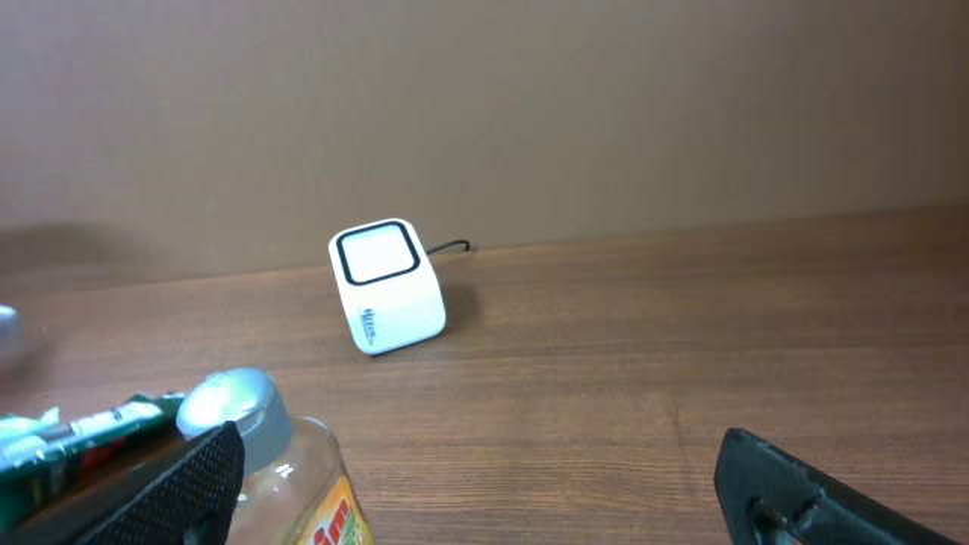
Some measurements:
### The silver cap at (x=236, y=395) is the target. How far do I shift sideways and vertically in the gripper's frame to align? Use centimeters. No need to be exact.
Left by 8 cm / down by 3 cm

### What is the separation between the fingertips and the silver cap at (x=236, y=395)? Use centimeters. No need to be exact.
Approx. 10 cm

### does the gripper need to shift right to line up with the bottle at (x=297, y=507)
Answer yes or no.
No

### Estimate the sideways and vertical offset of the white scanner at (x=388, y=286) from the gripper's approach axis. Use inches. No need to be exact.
Left by 3 in / down by 5 in

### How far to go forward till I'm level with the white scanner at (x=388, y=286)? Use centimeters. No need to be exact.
Approx. 33 cm

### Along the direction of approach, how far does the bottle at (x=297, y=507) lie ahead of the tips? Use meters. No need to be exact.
Approx. 0.05 m

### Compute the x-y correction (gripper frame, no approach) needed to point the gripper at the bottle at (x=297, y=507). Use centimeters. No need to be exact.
Left by 6 cm / down by 7 cm

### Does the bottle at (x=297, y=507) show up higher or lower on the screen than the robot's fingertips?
Lower

